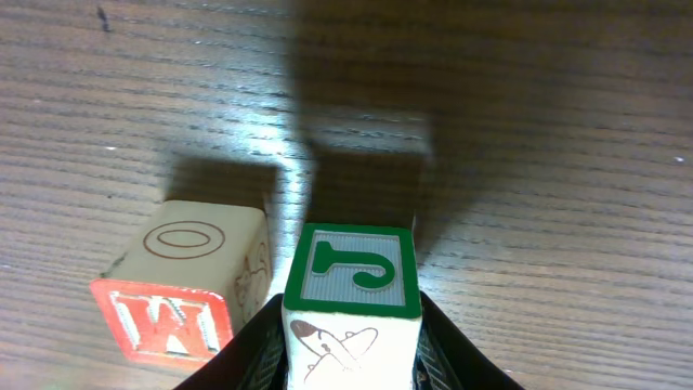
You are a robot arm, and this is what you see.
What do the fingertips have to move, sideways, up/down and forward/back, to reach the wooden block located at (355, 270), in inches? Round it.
Right: 0 inches, then up: 1 inch, then back: 0 inches
